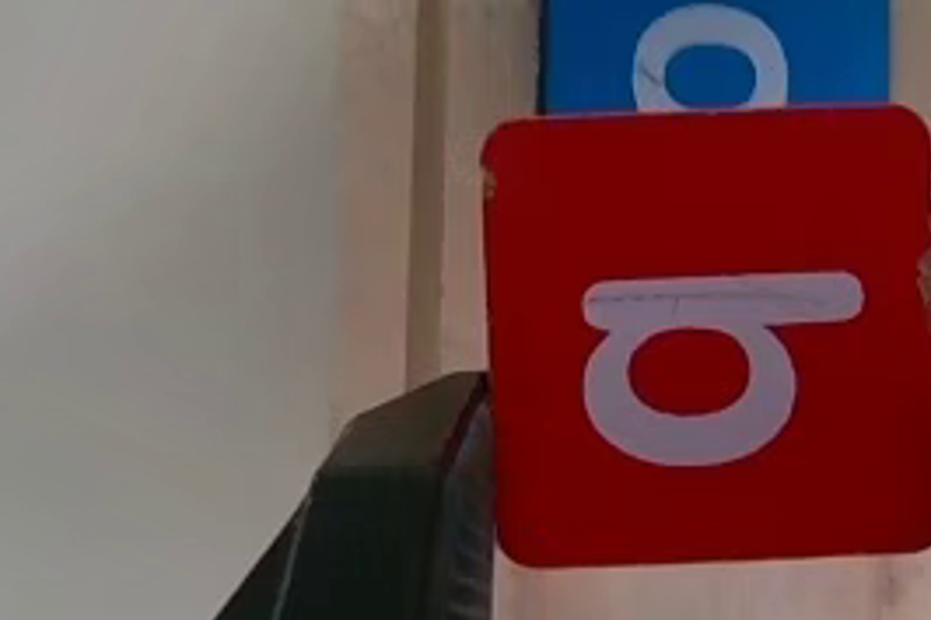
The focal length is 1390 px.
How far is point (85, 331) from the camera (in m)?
0.142
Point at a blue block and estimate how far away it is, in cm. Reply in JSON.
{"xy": [684, 8], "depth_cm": 12.4}
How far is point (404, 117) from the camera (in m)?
0.139
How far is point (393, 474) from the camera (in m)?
0.079
